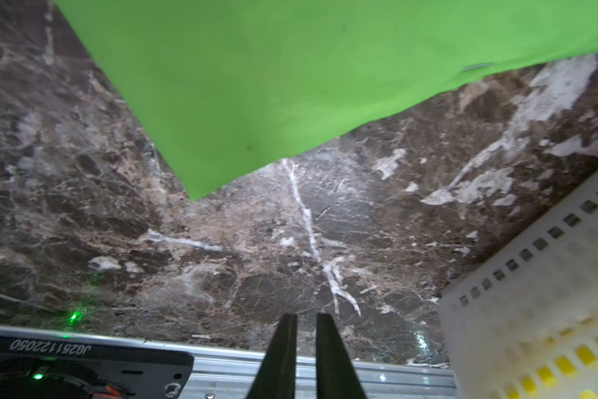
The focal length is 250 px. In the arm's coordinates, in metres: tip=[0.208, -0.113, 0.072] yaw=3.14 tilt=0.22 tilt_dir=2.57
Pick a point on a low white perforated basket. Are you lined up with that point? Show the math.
Low white perforated basket: pixel (555, 321)
Going straight down, the gripper lands at: (287, 213)
Gap right in the picture ≈ 0.141 m
Gap up in the picture ≈ -0.043 m
Picture right, in the arm's axes = (cos(yaw), sin(yaw)) = (cos(3.14), sin(3.14)) = (-1.000, 0.002)
Picture up, in the arm's axes = (-sin(yaw), cos(yaw)) = (-0.002, -1.000)
Move = gap right × picture right + gap up × picture up = 0.141 × (-1.000, 0.002) + (-0.043) × (-0.002, -1.000) = (-0.141, 0.043) m
Target = tip + move = (0.208, -0.113) + (-0.141, 0.043) = (0.067, -0.070) m
Length of the move = √((-0.141)² + 0.043²) = 0.147 m
Lined up (within 0.02 m)? 0.147 ≥ 0.02, so no
